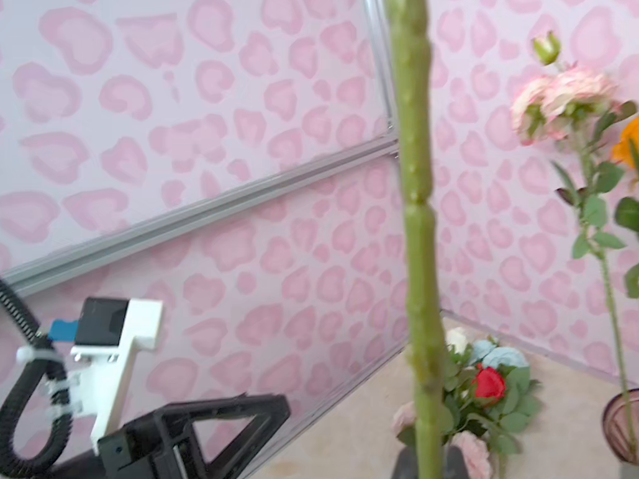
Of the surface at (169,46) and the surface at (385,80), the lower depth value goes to the surface at (169,46).
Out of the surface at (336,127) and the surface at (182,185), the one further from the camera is the surface at (336,127).
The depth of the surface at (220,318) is 29.9 inches.
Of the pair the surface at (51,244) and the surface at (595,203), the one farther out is the surface at (51,244).
